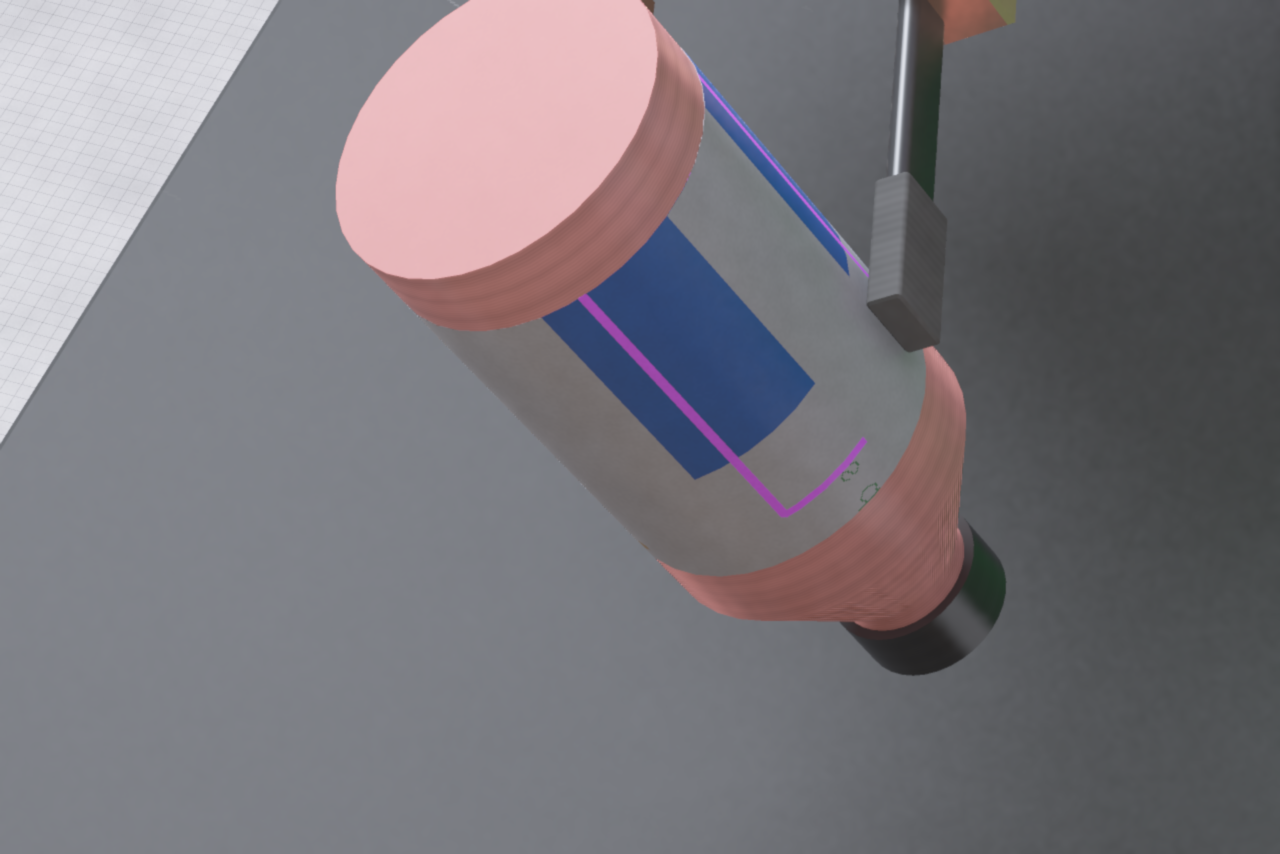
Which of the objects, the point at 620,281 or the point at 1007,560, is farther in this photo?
the point at 1007,560

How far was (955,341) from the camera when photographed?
1.035 metres

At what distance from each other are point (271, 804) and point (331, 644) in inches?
1.82

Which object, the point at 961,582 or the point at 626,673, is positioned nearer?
the point at 961,582

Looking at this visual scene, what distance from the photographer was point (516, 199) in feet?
2.305

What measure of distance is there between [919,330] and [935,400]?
0.017 metres

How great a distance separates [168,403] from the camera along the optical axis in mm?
1021

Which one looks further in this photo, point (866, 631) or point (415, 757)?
point (415, 757)

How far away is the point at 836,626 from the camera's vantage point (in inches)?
38.37

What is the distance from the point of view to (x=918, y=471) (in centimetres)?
76.0

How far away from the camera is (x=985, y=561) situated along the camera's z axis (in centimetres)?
80.7

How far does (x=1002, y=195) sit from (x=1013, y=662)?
14.8 centimetres

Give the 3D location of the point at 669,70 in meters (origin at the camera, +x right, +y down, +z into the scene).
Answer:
(0.005, -0.057, 0.707)

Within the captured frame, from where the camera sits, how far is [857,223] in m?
1.062

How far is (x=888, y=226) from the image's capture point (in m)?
0.757

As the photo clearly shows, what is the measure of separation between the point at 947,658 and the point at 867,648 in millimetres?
15

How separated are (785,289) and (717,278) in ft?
0.056

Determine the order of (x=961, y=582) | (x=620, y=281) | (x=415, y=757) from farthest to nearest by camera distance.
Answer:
(x=415, y=757)
(x=961, y=582)
(x=620, y=281)

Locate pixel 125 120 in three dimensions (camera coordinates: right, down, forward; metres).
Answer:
(-0.257, -0.153, 2.190)

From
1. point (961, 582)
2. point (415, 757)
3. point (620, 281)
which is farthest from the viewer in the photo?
point (415, 757)

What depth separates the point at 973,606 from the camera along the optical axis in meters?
0.803

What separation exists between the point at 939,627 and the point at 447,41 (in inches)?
5.85

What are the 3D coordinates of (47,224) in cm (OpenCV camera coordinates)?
(-28.9, -9.9, 213.9)
